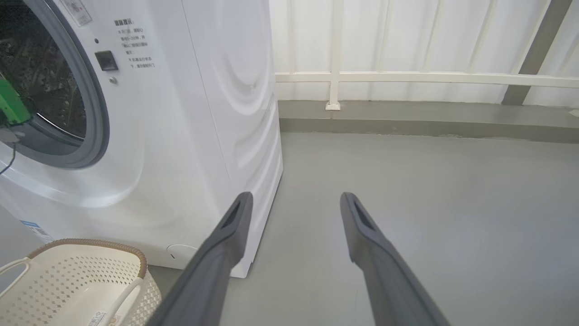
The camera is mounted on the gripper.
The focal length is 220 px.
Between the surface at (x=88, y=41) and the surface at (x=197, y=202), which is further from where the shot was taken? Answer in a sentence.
I'd go with the surface at (x=197, y=202).
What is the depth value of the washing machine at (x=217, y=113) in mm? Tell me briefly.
302 mm or so.
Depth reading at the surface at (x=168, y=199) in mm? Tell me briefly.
Somewhere near 335 mm.
